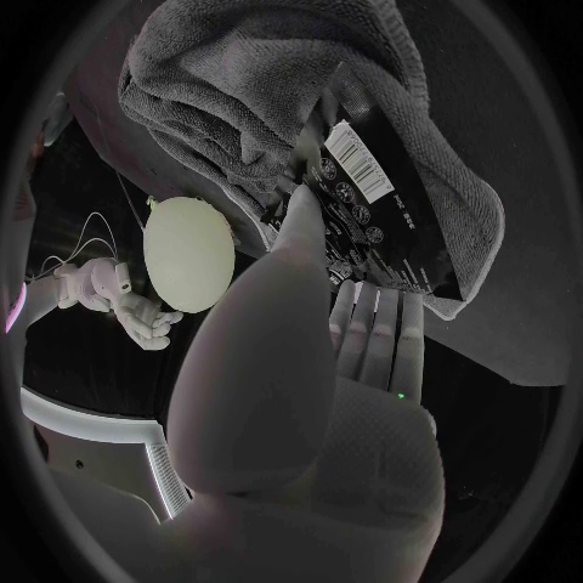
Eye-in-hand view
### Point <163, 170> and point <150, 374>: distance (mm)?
Approximately 1459 millimeters

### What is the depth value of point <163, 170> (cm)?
Approximately 20.5 centimeters

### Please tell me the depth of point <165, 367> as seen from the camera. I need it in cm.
Approximately 111.5 centimeters

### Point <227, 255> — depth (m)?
Approximately 0.267 meters

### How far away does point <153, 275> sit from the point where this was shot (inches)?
Approximately 8.2 inches

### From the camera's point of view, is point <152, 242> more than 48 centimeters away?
No

